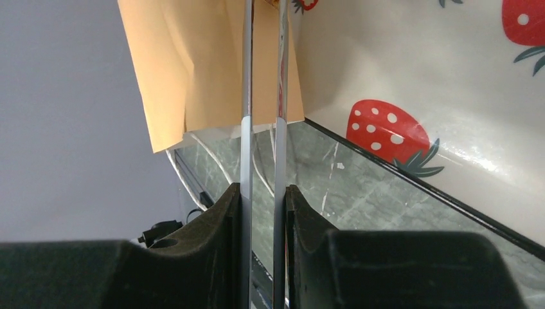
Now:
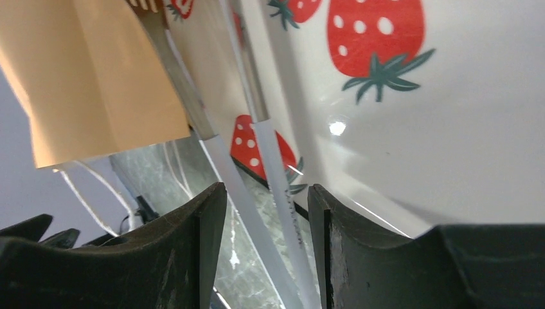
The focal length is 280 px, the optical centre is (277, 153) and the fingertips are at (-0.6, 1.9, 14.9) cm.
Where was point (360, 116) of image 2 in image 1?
[538, 88]
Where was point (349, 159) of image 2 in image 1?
[513, 137]
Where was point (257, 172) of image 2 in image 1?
[379, 155]
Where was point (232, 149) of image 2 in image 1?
[348, 135]
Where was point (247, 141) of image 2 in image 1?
[366, 127]
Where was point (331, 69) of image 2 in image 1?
[500, 41]
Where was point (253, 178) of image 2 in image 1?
[373, 162]
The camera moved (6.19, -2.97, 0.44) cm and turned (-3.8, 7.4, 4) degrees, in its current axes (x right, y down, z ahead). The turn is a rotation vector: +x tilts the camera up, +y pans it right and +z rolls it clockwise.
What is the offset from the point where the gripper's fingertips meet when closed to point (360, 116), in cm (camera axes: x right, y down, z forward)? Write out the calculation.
In image 1: (538, 88)
Lens distortion: small
Corrected for the turn = (538, 88) rotated by (3.8, -7.4, -4) degrees = (476, 60)
Shift in x = 476 - 360 = 116 px
Pixels from centre = 476 - 277 = 199 px
Depth = (focal length * move right - pixels from centre * move ahead) / shift = (280 * 6.19 - 199 * 0.44) / 116 = (1733.2 - 87.56) / 116 = 1645.64 / 116 = 14.2 cm
Right of the camera = (x - centre x) * depth / focal length = (360 - 277) * 14.2 / 280 = 4.2 cm
Down from the camera = (y - centre y) * depth / focal length = (116 - 153) * 14.2 / 280 = -1.9 cm
From the fingertips = (right, down, depth) - fingertips = (4.2, -1.9, 14.2) - (-0.6, 1.9, 14.9) = (4.8, -3.8, -0.7) cm
Between the fingers? no
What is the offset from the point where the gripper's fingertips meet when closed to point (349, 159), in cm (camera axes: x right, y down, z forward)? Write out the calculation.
In image 1: (513, 137)
Lens distortion: small
Corrected for the turn = (513, 137) rotated by (3.8, -7.4, -4) degrees = (456, 107)
Shift in x = 456 - 349 = 107 px
Pixels from centre = 456 - 277 = 179 px
Depth = (focal length * move right - pixels from centre * move ahead) / shift = (280 * 6.19 - 179 * 0.44) / 107 = (1733.2 - 78.76) / 107 = 1654.44 / 107 = 15.5 cm
Right of the camera = (x - centre x) * depth / focal length = (349 - 277) * 15.5 / 280 = 4.0 cm
Down from the camera = (y - centre y) * depth / focal length = (159 - 153) * 15.5 / 280 = 0.3 cm
From the fingertips = (right, down, depth) - fingertips = (4.0, 0.3, 15.5) - (-0.6, 1.9, 14.9) = (4.6, -1.6, 0.6) cm
Between the fingers? maybe
